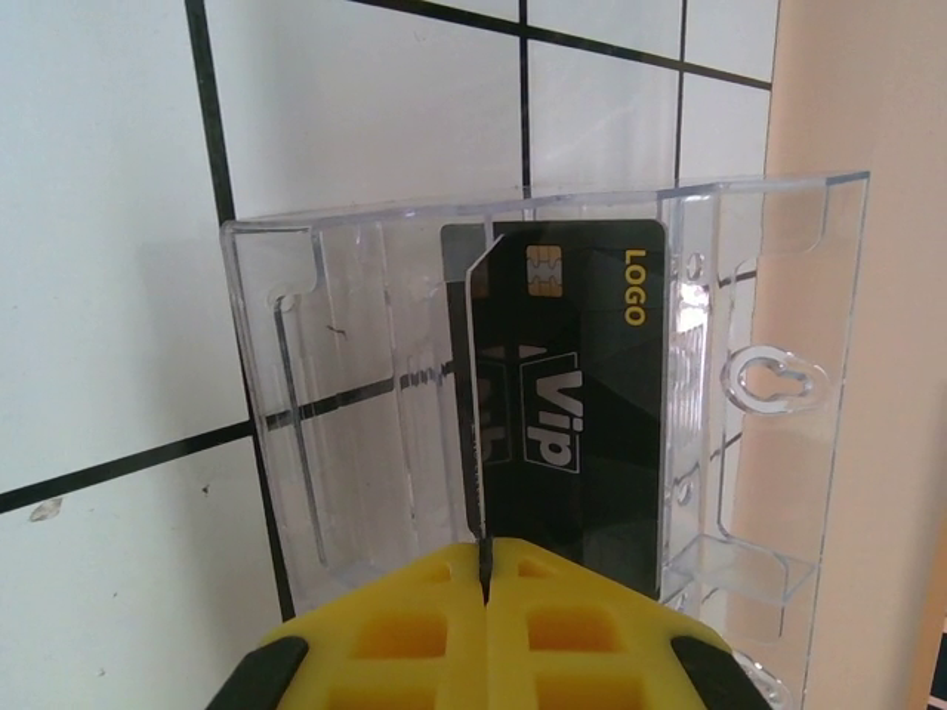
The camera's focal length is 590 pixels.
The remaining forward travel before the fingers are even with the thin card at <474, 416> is 6 cm.
